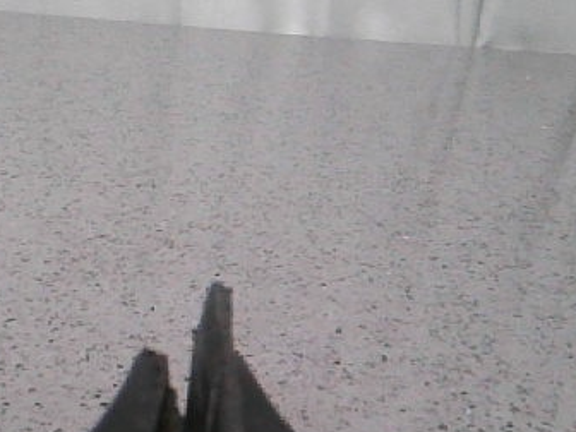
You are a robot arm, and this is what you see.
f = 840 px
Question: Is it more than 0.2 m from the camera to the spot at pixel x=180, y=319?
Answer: yes

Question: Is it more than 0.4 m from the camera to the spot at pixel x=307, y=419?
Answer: no

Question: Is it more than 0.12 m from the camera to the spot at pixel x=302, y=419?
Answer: yes

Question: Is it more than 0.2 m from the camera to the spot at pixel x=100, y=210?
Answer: yes

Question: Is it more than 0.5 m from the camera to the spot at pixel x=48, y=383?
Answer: no

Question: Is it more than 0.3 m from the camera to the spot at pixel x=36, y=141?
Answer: yes

